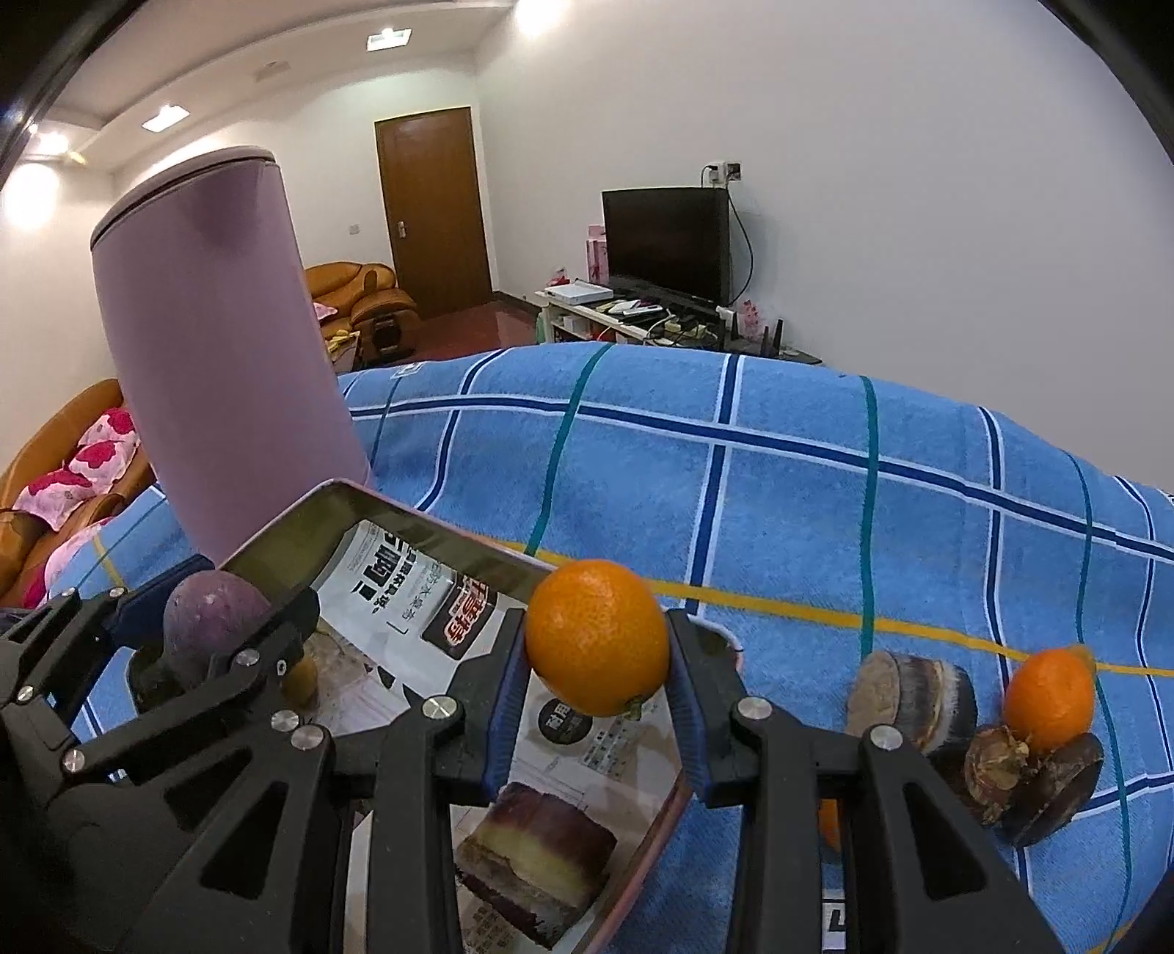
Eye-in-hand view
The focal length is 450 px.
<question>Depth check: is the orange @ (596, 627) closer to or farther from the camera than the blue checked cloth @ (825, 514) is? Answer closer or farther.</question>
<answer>closer</answer>
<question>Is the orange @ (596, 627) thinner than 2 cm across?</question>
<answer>no</answer>
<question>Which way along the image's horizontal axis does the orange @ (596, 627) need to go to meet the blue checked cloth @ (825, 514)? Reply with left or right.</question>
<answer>right</answer>
